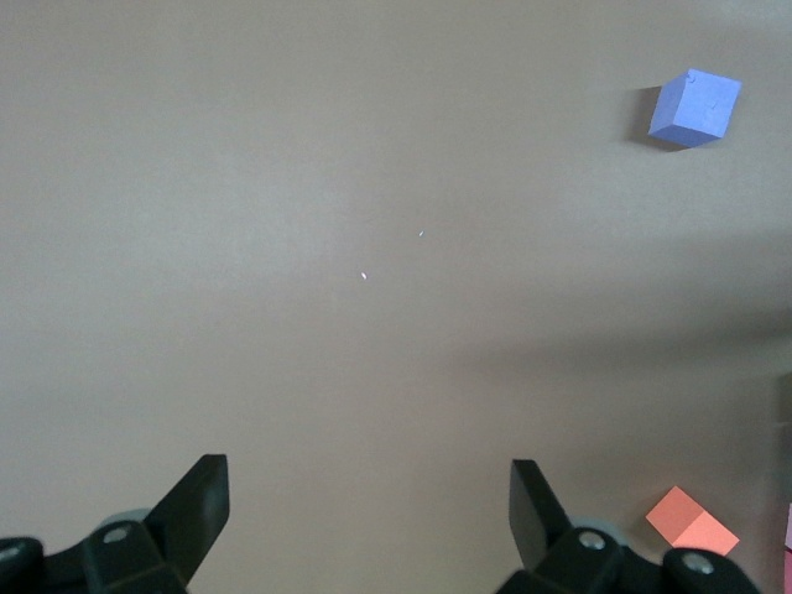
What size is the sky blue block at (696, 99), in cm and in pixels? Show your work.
Actual size ≈ 8.2 cm
Endpoints: (683, 145), (705, 72)
Size in the image = √((705 - 683)² + (145 - 72)²) = 76 px
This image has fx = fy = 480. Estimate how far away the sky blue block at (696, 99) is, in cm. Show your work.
Depth = focal length · actual size / size in the image = 480 · 8.2 / 76 = 51.8 cm
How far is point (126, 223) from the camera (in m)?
0.605
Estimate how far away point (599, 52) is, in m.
0.579
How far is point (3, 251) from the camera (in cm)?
60.9
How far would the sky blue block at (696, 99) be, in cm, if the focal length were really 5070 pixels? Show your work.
Depth = focal length · actual size / size in the image = 5070 · 8.2 / 76 = 547.0 cm
